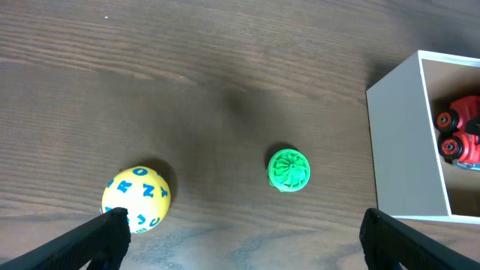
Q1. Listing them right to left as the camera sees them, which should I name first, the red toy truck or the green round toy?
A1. the red toy truck

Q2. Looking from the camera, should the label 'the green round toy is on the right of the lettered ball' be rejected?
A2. no

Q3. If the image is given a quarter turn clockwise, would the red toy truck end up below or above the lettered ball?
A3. below

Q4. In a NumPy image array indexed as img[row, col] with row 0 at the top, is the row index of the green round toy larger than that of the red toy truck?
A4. yes

